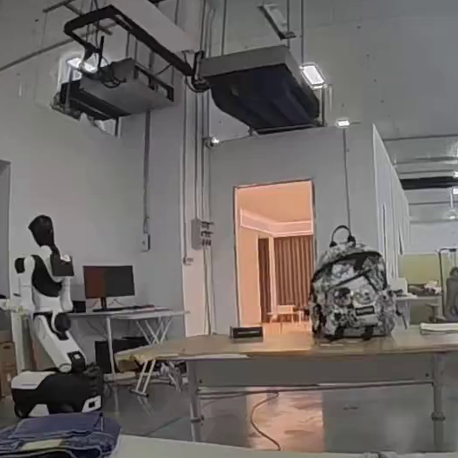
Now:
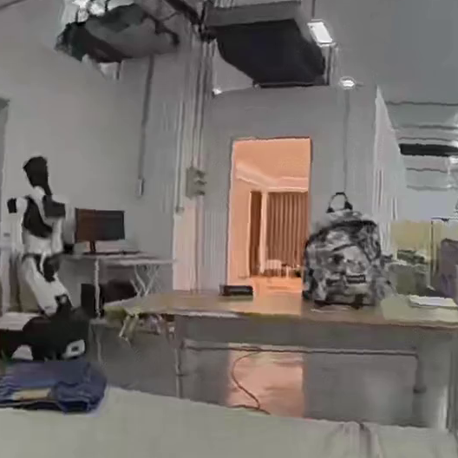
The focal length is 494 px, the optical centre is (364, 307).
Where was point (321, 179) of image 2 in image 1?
[325, 220]
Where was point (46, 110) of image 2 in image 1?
[48, 170]
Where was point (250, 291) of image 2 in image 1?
[260, 333]
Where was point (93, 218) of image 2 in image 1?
[101, 274]
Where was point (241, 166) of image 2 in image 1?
[245, 213]
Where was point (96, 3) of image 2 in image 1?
[89, 61]
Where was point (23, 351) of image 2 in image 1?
[40, 409]
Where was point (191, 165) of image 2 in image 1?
[195, 216]
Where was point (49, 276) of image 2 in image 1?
[62, 333]
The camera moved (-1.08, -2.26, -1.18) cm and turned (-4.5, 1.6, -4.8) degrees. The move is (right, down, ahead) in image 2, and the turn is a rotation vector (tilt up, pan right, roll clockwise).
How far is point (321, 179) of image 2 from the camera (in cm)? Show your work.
Same point in image 1: (325, 220)
Lens distortion: small
Without the rotation = (325, 220) rotated by (4.5, -1.6, 4.8) degrees = (320, 176)
Parallax in y = 176 − 179 = -3 px, too small to triangulate
Estimated depth ≈ 637.6 cm
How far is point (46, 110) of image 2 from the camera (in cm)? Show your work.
Same point in image 1: (48, 170)
Lens distortion: too large to triangulate
Estimated depth ≈ 440.2 cm
